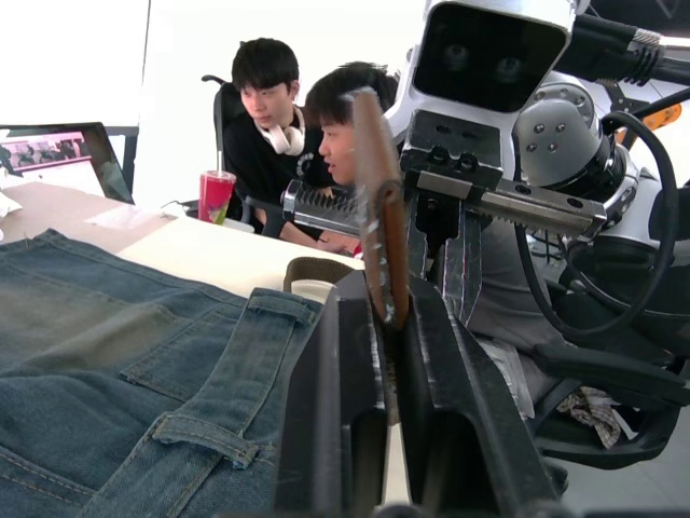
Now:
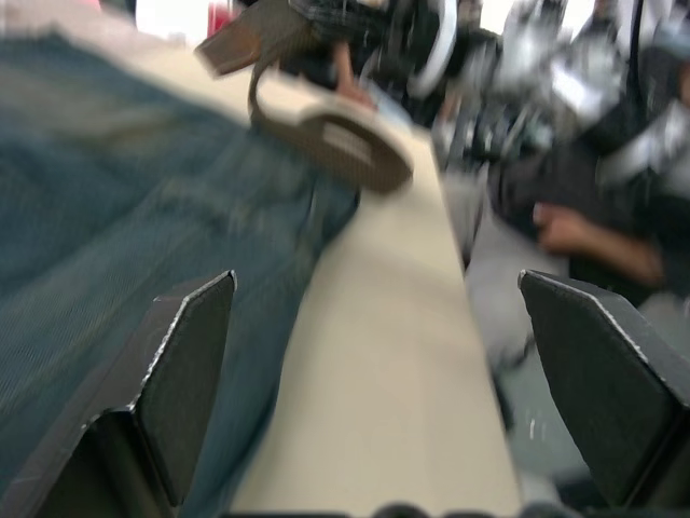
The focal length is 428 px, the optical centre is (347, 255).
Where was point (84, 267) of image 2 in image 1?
out of view
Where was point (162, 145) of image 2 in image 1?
[155, 346]
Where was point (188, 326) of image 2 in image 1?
on the gripper
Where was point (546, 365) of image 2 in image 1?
on the gripper
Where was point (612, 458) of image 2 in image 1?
on the gripper
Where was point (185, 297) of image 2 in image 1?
on the gripper
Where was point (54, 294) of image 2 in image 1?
out of view
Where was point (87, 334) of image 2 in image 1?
out of view
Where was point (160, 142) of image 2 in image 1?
[153, 344]
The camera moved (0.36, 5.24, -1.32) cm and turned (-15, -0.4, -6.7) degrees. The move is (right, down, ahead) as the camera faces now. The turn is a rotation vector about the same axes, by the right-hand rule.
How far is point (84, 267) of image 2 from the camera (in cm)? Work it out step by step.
Same point in image 1: out of view, so can't triangulate
Depth ≈ 18.6 cm
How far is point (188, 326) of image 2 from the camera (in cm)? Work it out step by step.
Same point in image 1: it moves with the camera, so can't triangulate
Depth ≈ 7.2 cm
